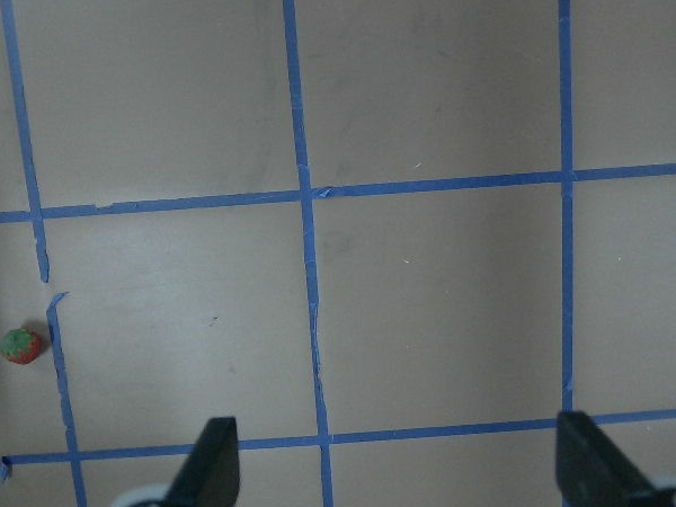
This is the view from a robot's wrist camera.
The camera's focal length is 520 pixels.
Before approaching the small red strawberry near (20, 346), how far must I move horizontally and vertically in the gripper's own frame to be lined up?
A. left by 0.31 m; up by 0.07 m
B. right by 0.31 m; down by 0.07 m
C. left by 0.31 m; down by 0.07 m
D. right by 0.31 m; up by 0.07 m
C. left by 0.31 m; down by 0.07 m
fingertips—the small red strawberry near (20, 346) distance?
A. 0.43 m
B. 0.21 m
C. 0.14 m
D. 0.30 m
A. 0.43 m
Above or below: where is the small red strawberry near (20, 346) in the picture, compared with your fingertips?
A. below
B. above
B. above
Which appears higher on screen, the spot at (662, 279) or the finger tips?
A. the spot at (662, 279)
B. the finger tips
A. the spot at (662, 279)
